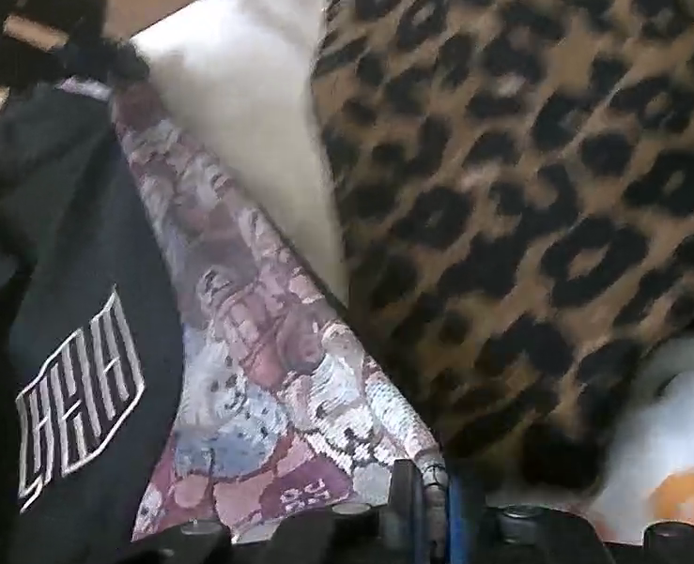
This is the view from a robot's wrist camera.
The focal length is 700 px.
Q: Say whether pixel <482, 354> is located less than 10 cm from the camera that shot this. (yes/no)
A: no
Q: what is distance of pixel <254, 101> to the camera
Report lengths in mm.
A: Close to 363 mm.
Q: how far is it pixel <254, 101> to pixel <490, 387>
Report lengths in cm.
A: Close to 21.9 cm.
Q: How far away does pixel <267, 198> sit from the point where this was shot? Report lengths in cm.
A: I'd estimate 32.3 cm.
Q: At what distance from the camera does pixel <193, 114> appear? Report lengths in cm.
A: Its depth is about 38.7 cm.
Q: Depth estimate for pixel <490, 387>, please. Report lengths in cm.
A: Pixel <490, 387> sits about 21.4 cm away.
